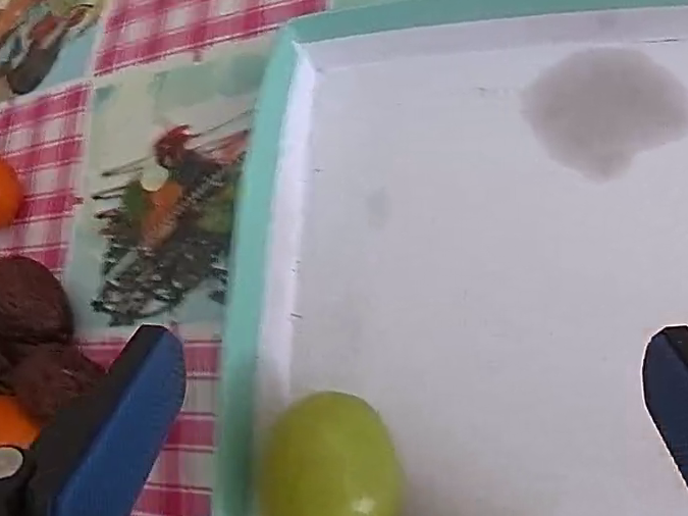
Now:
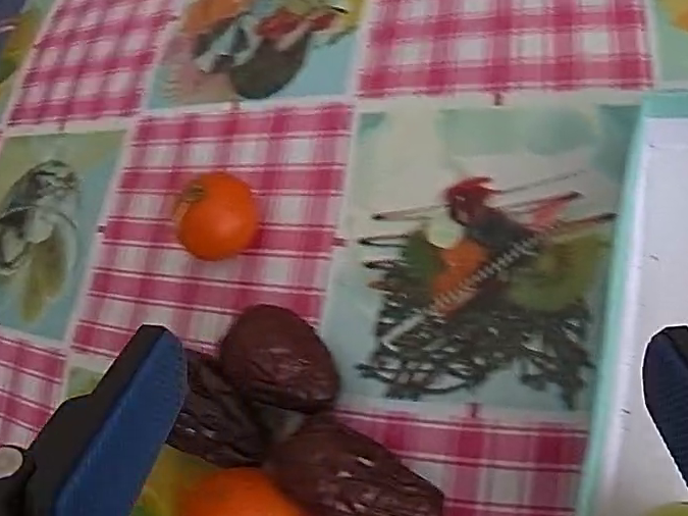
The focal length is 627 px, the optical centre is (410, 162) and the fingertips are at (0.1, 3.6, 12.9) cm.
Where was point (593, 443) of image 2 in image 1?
[240, 342]
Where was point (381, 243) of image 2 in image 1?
[108, 196]
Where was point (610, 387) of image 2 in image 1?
[258, 290]
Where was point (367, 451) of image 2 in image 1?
[79, 368]
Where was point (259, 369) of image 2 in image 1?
[3, 309]
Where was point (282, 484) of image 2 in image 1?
[26, 407]
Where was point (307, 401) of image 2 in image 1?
[40, 332]
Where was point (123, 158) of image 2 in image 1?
out of view
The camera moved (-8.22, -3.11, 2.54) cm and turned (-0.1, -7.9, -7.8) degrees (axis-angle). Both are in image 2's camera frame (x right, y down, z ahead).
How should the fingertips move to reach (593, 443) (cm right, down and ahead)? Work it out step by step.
In image 1: (240, 342)
Lens distortion: too large to triangulate
Depth by eye: about 14.7 cm
Right of the camera: about 4.8 cm
Down from the camera: about 7.3 cm
From the fingertips = (right, down, depth) - fingertips = (4.8, 7.3, 14.7) - (0.1, 3.6, 12.9) = (4.7, 3.7, 1.8) cm
Between the fingers? no
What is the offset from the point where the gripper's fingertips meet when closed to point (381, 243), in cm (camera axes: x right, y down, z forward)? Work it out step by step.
In image 1: (108, 196)
Lens distortion: too large to triangulate
Depth by eye: about 22.8 cm
Right of the camera = (x - centre x) * depth / focal length = (381 - 410) * 22.8 / 627 = -1.1 cm
Down from the camera = (y - centre y) * depth / focal length = (243 - 162) * 22.8 / 627 = 2.9 cm
From the fingertips = (right, down, depth) - fingertips = (-1.1, 2.9, 22.8) - (0.1, 3.6, 12.9) = (-1.2, -0.7, 9.9) cm
Between the fingers? no
